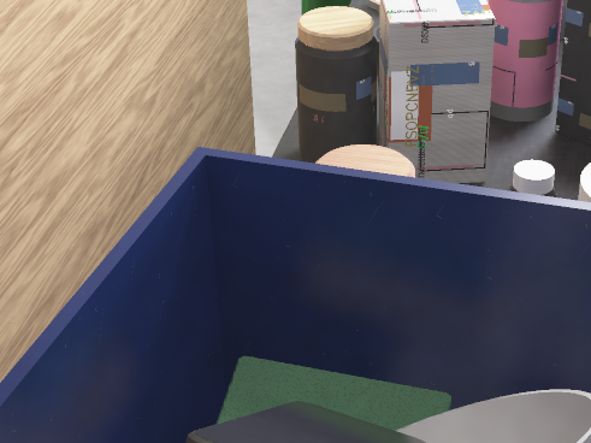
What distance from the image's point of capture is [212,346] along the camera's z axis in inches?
27.77

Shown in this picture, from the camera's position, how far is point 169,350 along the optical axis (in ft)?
2.11

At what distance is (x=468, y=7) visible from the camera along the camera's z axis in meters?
0.99

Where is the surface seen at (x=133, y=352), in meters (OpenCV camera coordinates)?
(-0.079, 0.064, 0.599)

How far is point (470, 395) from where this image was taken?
679 mm

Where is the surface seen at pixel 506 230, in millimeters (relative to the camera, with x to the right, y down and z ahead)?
(108, 5, 615)

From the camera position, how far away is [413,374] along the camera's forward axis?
68.5cm

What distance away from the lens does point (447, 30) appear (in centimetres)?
97.2

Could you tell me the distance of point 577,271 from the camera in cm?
61.3

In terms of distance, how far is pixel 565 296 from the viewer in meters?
0.62

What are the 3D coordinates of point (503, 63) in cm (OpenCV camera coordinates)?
(19.3, -14.7, 111.8)

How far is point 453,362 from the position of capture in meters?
0.67
